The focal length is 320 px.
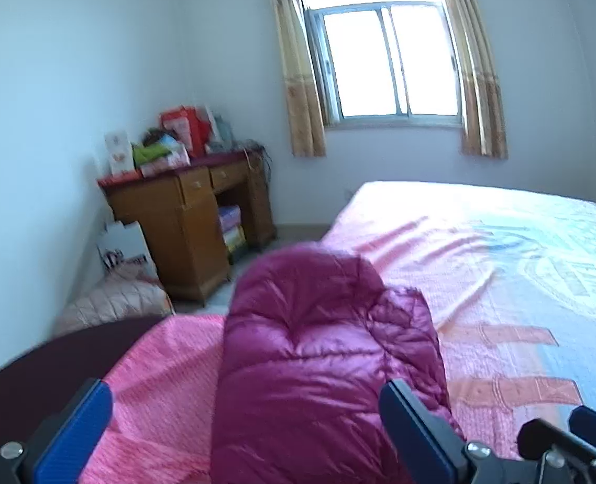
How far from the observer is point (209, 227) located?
1.671 metres

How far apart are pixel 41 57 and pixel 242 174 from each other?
4.622ft

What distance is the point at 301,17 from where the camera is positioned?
184.6 cm

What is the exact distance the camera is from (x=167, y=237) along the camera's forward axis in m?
1.525

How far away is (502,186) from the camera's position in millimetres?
1874

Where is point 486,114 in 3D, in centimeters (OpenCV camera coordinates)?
(121.3, -83.8, 169.0)

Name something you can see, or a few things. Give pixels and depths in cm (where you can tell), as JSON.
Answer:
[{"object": "bed", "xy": [540, 300]}, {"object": "wooden desk", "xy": [189, 217], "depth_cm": 152.0}, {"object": "dark round table", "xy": [53, 384], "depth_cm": 29.9}]

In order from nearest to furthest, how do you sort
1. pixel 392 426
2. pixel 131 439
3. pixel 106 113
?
pixel 392 426 < pixel 131 439 < pixel 106 113

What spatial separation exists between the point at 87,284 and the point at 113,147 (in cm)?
72.5

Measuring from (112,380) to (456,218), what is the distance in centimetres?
86.4

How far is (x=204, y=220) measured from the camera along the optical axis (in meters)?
1.629

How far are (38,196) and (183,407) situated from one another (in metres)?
1.386

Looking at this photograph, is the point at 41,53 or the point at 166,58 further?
the point at 166,58

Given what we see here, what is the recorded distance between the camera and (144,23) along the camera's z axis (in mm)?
1672

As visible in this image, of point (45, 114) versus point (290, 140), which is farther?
point (290, 140)

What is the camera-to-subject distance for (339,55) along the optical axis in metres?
2.035

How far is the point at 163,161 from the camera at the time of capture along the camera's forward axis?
137.8 cm

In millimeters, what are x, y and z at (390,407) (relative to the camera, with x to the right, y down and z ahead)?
(34, 54, 96)
